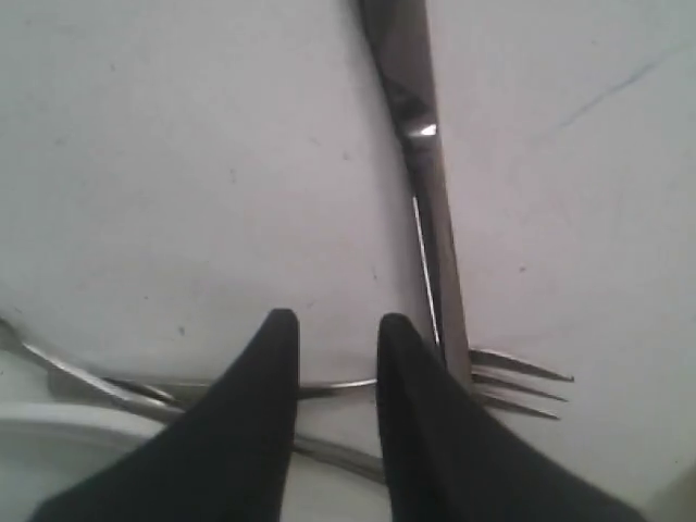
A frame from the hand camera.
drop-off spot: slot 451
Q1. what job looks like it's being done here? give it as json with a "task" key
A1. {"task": "probably picking up or sorting cutlery with a gripper"}

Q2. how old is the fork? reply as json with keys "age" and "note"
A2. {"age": null, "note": "can't tell how old the fork is from a photo"}

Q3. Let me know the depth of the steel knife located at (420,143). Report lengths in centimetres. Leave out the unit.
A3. 14.3

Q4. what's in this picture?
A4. a robot-style gripper with two dark fingers is over a pale, marked surface with some metal cutlery and part of a white rimmed dish.

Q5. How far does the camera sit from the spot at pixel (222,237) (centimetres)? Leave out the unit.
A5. 14.9

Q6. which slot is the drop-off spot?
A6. slot 451

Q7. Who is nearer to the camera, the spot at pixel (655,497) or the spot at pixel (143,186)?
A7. spot at pixel (143,186)

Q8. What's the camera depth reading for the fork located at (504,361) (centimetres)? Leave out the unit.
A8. 17.9

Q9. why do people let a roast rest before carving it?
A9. resting helps the meat hold onto its juices when it's cut.

